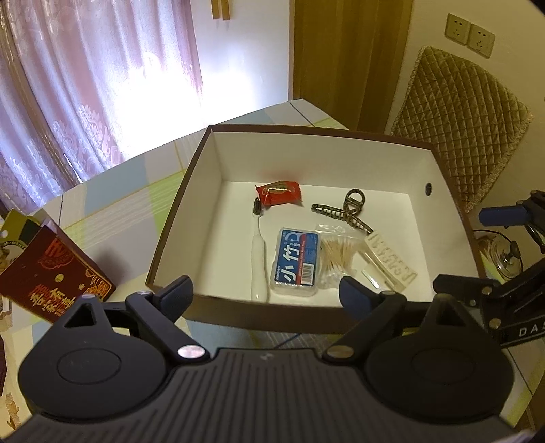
For the red candy packet at pixel (279, 193), the width is 3.5 cm.
The camera is separated from the red candy packet at pixel (279, 193) by 38.1 cm.
A string stretched from the toothbrush at pixel (260, 289) to the red candy packet at pixel (279, 193) would measure 14.8 cm.
The estimated depth of the brown-rimmed box at pixel (205, 242) from the camera is 35.7 cm.
